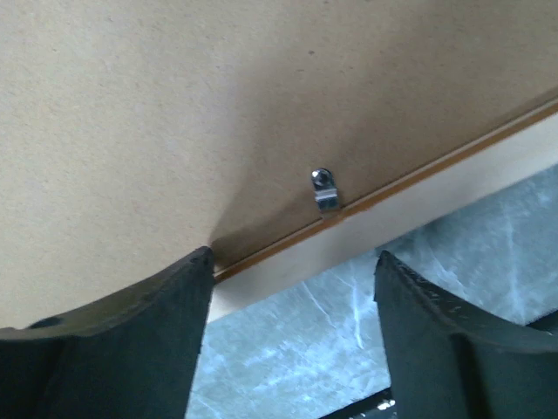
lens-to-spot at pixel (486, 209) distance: 14 cm.
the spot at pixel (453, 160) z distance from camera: 11 cm.
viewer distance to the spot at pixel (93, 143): 14 cm.
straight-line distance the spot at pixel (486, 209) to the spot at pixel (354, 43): 8 cm.
